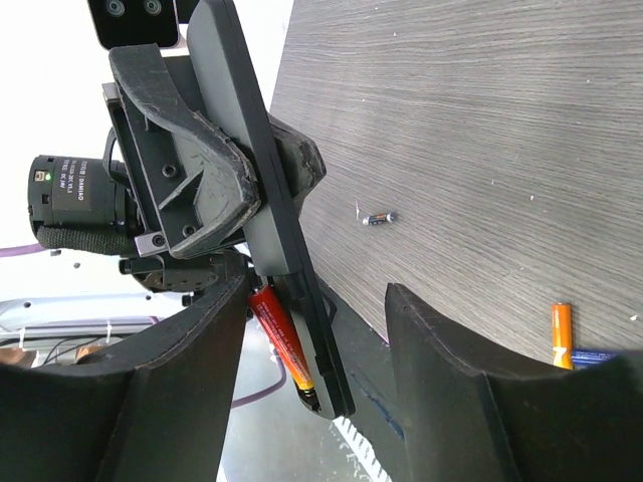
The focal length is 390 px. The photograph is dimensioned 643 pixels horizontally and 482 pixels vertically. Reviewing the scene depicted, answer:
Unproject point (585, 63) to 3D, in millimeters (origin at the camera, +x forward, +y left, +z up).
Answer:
(245, -165, 112)

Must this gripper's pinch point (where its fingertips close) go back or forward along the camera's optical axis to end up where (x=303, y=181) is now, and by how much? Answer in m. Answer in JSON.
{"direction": "back", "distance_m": 0.021}

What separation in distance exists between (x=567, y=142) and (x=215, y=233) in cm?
23.1

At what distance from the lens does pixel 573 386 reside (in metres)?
0.043

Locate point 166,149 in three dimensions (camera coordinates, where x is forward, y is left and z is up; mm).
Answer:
(182, 73, 43)

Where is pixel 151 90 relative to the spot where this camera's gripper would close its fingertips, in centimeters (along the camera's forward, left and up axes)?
(1.9, 7.1, 8.3)

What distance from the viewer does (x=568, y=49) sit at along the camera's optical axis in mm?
255

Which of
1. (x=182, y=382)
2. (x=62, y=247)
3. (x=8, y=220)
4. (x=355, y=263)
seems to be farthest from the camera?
(x=8, y=220)

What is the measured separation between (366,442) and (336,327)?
0.122 m

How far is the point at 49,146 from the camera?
593mm

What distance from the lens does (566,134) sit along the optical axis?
252 millimetres

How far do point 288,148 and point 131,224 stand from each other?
0.176 metres

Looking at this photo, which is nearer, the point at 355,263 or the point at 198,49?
the point at 198,49

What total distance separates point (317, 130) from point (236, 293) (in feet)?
1.408

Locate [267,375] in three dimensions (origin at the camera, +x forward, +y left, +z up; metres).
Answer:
(0.593, 0.083, -0.203)

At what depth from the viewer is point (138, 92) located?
167 mm

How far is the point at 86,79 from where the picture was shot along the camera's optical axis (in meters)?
0.583

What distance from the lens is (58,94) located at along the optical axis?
57.5cm

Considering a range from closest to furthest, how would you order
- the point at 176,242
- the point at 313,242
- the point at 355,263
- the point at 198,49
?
the point at 198,49 < the point at 176,242 < the point at 355,263 < the point at 313,242

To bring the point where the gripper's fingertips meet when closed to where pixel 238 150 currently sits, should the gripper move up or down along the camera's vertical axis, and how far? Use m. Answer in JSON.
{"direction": "up", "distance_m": 0.047}

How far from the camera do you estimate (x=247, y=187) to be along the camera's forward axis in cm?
11.7

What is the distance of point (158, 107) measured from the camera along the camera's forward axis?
16.0 cm

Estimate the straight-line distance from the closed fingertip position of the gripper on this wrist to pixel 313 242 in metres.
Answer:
0.362

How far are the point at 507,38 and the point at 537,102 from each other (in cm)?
6.1

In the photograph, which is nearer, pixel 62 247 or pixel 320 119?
pixel 62 247

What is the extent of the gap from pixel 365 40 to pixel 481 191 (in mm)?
251
